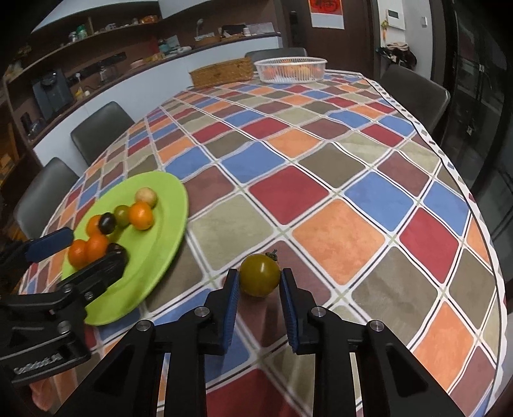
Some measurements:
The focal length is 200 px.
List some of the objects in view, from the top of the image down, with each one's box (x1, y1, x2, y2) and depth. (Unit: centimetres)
gray chair: [245, 47, 308, 63]; 82.9 cm
white plastic basket: [254, 57, 327, 84]; 49.3 cm
brown wicker basket: [190, 58, 253, 88]; 61.2 cm
green plate: [62, 171, 188, 326]; 17.5 cm
beige round fruit: [135, 187, 158, 208]; 20.7 cm
orange cherry tomato: [129, 201, 154, 231]; 18.7 cm
orange cherry tomato: [86, 215, 102, 237]; 19.2 cm
beige round fruit: [239, 251, 281, 297]; 11.6 cm

